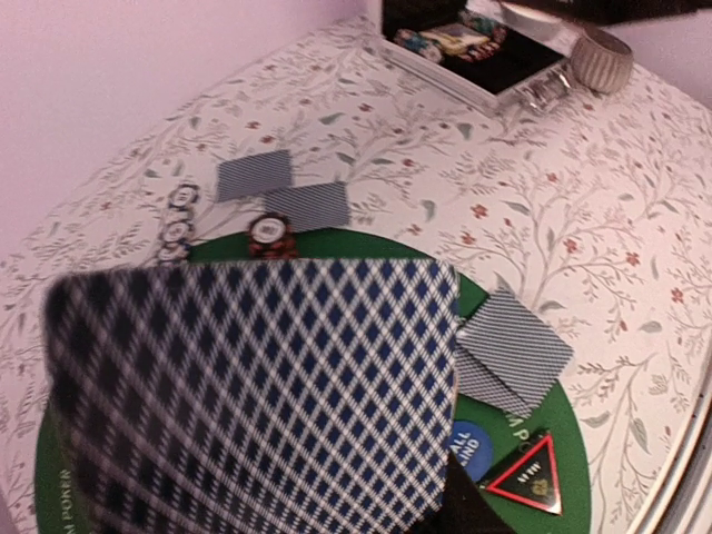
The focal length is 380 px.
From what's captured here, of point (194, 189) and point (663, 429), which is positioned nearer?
point (663, 429)

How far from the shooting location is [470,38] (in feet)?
1.59

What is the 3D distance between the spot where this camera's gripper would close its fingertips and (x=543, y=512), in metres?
0.22

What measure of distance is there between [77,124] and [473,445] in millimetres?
554

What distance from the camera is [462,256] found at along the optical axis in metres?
0.32

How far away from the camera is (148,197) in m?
0.40

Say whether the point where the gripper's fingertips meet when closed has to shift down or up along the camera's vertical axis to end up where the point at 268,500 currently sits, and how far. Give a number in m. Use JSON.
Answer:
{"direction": "up", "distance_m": 0.016}

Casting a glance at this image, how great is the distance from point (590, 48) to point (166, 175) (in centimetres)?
59.2

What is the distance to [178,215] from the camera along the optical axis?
0.38 meters

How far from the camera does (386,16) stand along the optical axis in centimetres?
45.5

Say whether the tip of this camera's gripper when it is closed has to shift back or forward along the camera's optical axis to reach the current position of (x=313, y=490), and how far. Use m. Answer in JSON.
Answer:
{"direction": "back", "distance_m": 0.043}

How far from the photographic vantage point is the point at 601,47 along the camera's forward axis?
0.39m

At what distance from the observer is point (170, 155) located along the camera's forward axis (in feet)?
1.42

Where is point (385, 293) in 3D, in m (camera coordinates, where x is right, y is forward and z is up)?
(0.005, 0.054, -0.004)

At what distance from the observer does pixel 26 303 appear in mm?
337

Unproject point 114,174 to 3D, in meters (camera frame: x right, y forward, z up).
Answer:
(-0.319, 0.430, 0.118)

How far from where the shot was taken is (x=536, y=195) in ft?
1.16

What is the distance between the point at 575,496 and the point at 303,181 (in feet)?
1.24

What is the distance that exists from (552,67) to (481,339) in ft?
1.34

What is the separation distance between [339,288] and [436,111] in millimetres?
434

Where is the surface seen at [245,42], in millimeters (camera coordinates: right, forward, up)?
(-164, 498, 334)

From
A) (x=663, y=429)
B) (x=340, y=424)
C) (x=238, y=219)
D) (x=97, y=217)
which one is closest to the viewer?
(x=340, y=424)

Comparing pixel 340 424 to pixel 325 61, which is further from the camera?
pixel 325 61

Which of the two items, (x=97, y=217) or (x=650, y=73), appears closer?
(x=97, y=217)

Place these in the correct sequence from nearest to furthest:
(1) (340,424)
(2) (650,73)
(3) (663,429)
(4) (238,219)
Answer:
(1) (340,424) → (3) (663,429) → (4) (238,219) → (2) (650,73)

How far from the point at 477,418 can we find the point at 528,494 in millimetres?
69

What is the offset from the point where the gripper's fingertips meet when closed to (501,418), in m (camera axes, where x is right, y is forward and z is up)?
(0.109, 0.154, -0.063)
